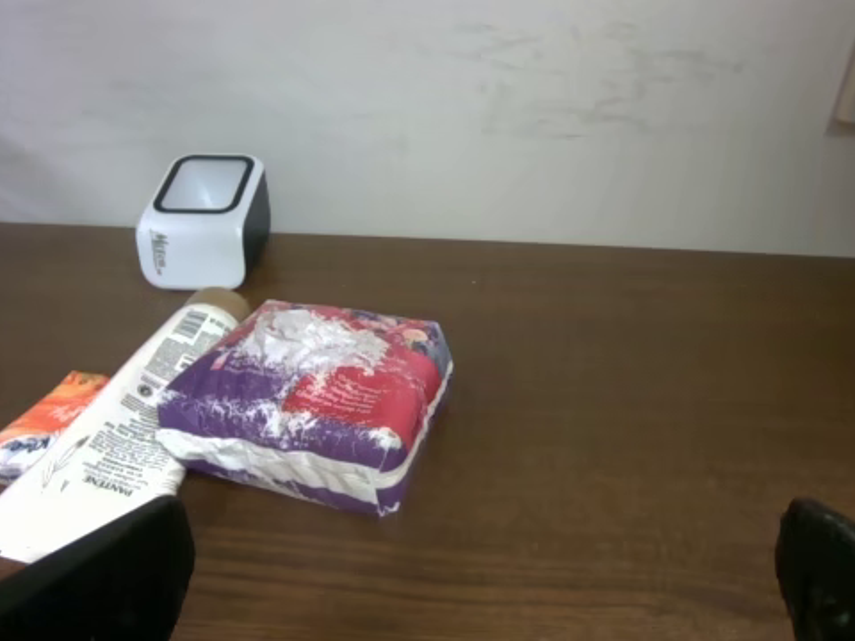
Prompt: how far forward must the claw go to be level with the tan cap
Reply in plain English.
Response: 11.9 inches ahead.

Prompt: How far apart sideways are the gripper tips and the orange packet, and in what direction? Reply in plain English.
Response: 9.6 inches to the left to line up with the orange packet.

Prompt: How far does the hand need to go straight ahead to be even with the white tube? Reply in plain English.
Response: Roughly 5.8 inches.

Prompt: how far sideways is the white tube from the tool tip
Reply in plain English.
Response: 7.0 inches to the left or so.

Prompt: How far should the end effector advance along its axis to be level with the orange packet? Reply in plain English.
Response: Estimated 6.9 inches.

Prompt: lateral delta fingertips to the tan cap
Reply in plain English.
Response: I'd say 7.2 inches to the left.

